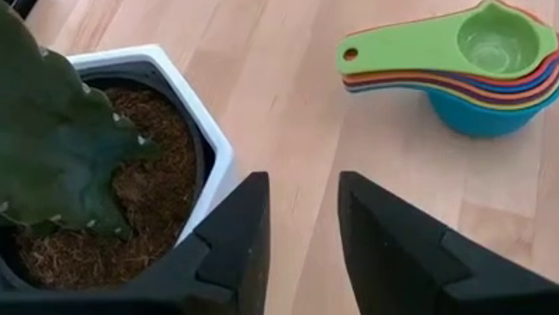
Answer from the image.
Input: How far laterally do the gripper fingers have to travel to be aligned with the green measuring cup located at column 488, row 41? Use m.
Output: Probably 0.131 metres right.
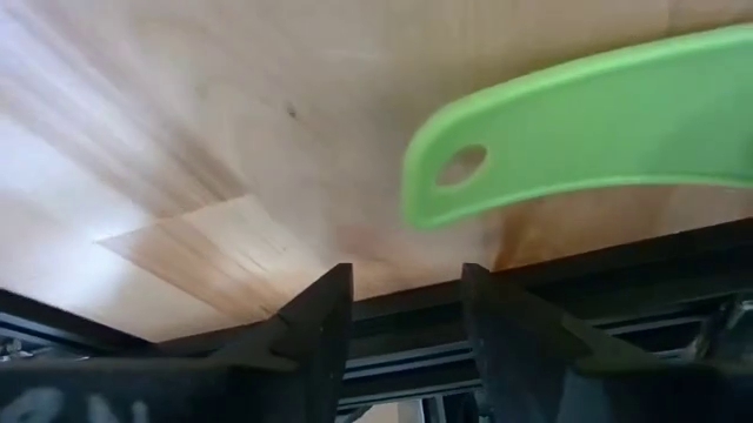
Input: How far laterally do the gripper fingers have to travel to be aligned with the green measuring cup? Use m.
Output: Probably 0.038 metres right.
